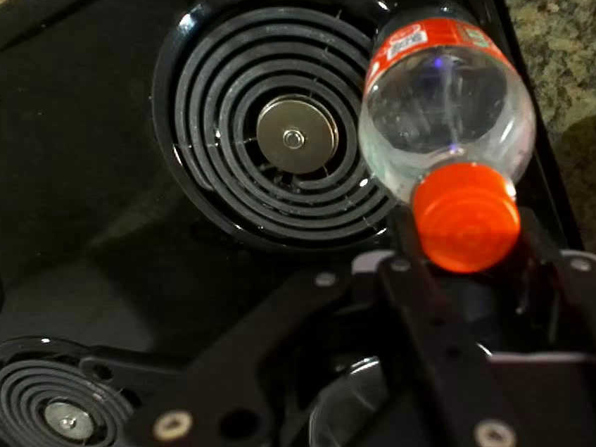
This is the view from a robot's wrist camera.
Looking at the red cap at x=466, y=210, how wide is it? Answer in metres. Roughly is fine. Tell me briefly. 0.03 meters, roughly.
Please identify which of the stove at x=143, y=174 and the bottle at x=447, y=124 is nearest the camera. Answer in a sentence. The bottle is closer.
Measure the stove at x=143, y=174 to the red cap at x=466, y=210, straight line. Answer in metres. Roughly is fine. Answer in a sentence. They're about 0.37 meters apart.
